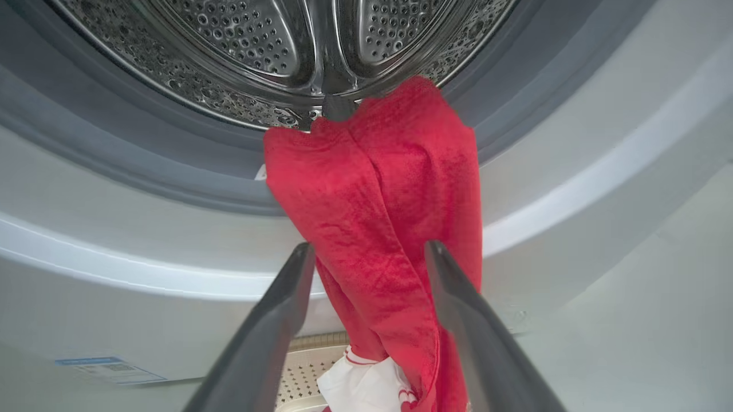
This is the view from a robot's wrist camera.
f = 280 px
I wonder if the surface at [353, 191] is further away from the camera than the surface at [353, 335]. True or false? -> false
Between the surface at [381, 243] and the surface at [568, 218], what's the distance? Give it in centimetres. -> approx. 12.6 centimeters
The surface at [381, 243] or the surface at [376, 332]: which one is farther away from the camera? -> the surface at [376, 332]
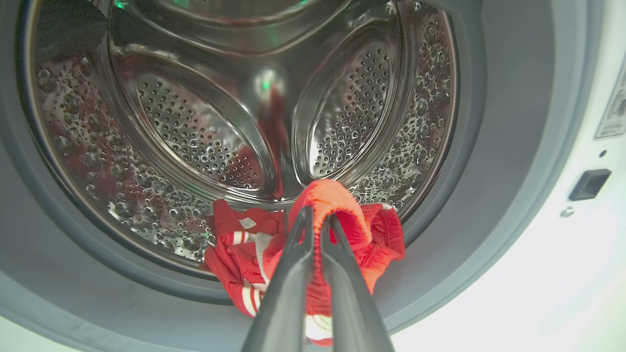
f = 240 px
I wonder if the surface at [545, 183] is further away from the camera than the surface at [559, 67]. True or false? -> true
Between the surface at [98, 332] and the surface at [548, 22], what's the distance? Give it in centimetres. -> approx. 26.6 centimeters
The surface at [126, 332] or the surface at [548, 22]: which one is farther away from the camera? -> the surface at [126, 332]
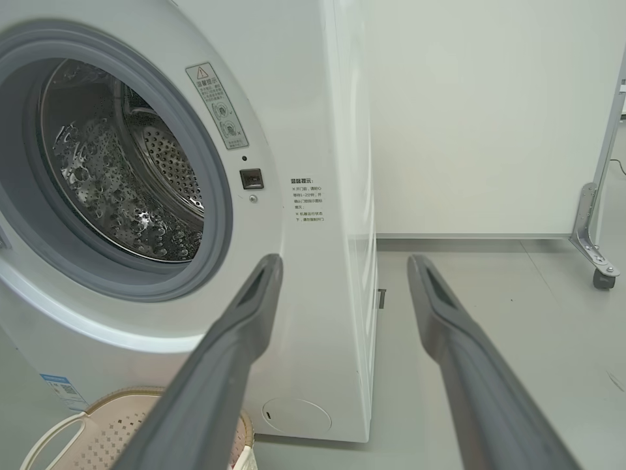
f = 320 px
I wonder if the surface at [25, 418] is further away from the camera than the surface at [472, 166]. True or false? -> false
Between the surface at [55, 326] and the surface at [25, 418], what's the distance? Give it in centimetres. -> approx. 28.6 centimeters
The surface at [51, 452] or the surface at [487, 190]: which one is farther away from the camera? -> the surface at [487, 190]
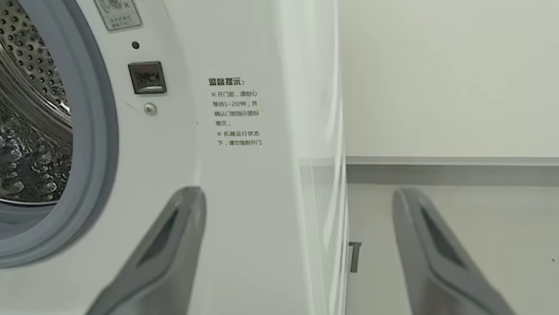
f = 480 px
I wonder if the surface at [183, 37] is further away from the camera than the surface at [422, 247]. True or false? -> true
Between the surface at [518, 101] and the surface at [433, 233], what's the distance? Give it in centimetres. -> approx. 77.6 centimeters
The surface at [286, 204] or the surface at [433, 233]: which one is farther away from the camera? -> the surface at [286, 204]
